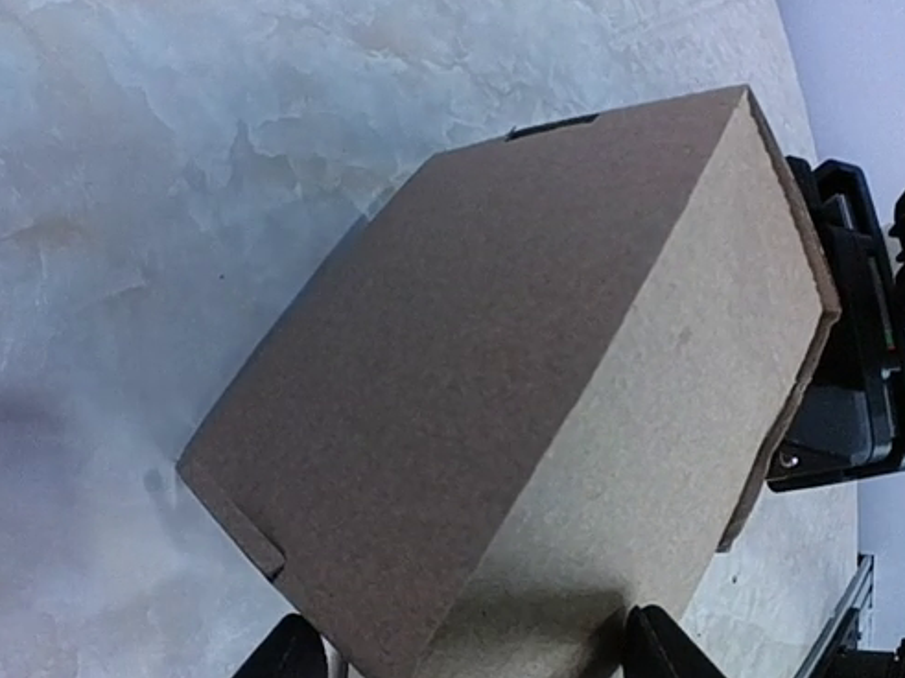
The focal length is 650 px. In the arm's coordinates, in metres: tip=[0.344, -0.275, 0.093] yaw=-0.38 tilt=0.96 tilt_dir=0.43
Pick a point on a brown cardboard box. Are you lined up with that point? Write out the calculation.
Brown cardboard box: at (494, 437)
Going straight down, the gripper lands at: (470, 640)
Gap right in the picture ~ -0.002 m
Gap up in the picture ~ 0.032 m
Picture right, in the arm's axes = (cos(yaw), sin(yaw)) = (cos(-0.38), sin(-0.38)) = (0.929, -0.371)
Picture up, in the arm's axes = (-sin(yaw), cos(yaw)) = (0.371, 0.929)
Move = gap right * picture right + gap up * picture up = -0.002 * (0.929, -0.371) + 0.032 * (0.371, 0.929) = (0.010, 0.030) m
Goal = tip + move = (0.344, -0.275) + (0.010, 0.030) = (0.354, -0.245) m
Distance to move = sqrt(0.010**2 + 0.030**2) = 0.032 m
Lined up (within 0.02 m)? 0.032 >= 0.02, so no
